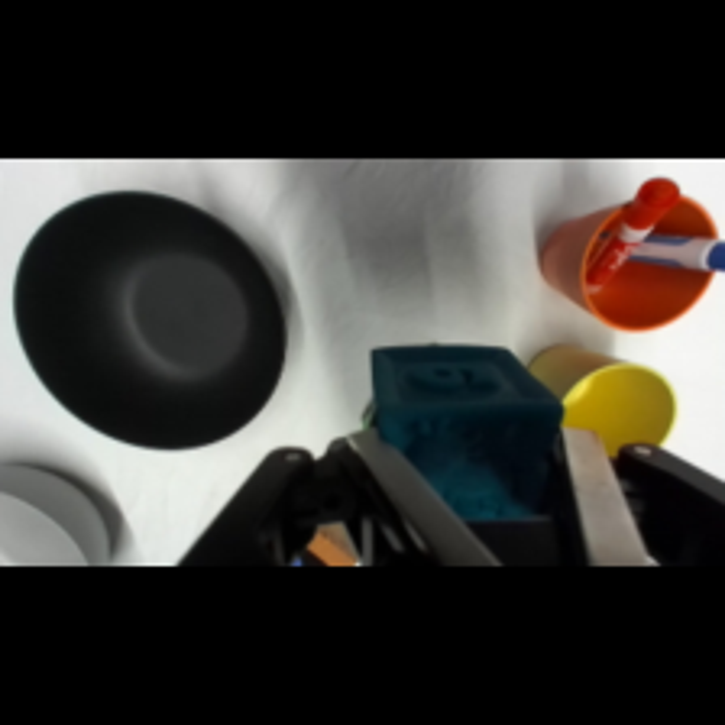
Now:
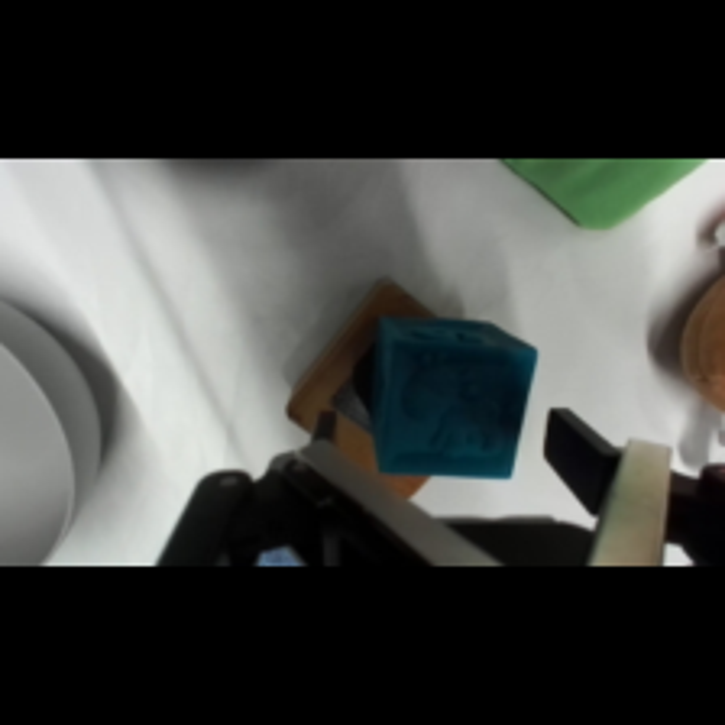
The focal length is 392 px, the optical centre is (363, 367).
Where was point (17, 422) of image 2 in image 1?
[57, 534]
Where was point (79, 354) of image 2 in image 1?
[101, 501]
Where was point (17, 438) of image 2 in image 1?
[55, 543]
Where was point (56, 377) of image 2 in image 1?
[89, 537]
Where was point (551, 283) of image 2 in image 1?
hidden
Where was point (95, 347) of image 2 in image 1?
[111, 499]
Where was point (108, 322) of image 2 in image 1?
[121, 486]
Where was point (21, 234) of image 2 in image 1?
[75, 437]
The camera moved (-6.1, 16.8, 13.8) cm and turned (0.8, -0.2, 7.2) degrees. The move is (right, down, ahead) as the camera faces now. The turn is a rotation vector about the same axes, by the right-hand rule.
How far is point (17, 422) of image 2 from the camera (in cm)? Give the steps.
Match in image 1: (57, 534)
Lens distortion: small
With the camera's turn undone = (57, 534) rotated by (-0.8, 0.2, -7.2) degrees = (81, 577)
Parallax in y = 577 - 422 = 155 px
Pixels from centre = 577 - 367 = 210 px
Depth = (focal length * move down - pixels from centre * move ahead) / parallax = (392 * 16.8 - 210 * 13.8) / 155 = (6585.6 - 2898) / 155 = 3687.6 / 155 = 23.8 cm
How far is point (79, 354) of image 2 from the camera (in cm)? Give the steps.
Match in image 1: (101, 501)
Lens distortion: small
With the camera's turn undone = (101, 501) rotated by (-0.8, 0.2, -7.2) degrees = (121, 539)
Parallax in y = 539 - 354 = 185 px
Pixels from centre = 539 - 367 = 172 px
Depth = (focal length * move down - pixels from centre * move ahead) / parallax = (392 * 16.8 - 172 * 13.8) / 185 = (6585.6 - 2373.6) / 185 = 4212 / 185 = 22.8 cm
